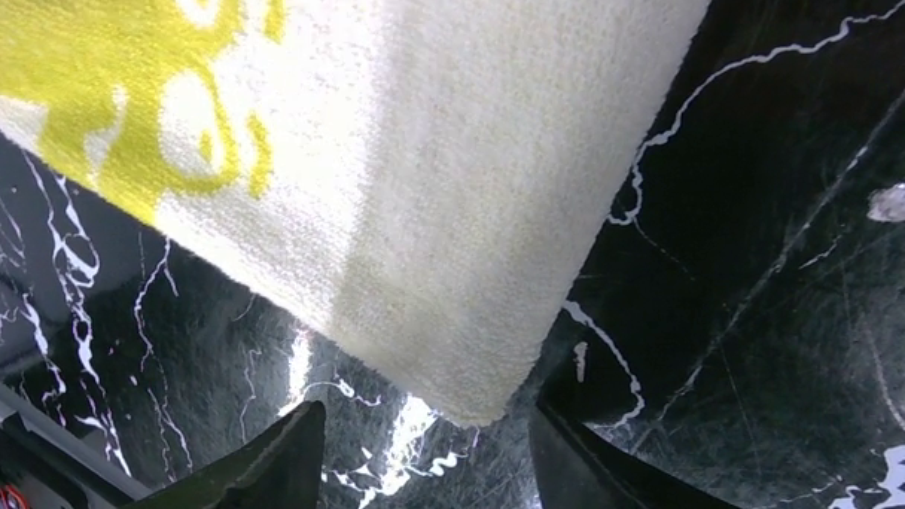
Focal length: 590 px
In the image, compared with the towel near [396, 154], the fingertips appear lower.
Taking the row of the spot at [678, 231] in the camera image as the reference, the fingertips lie below it.
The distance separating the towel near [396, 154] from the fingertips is 2.6 inches.
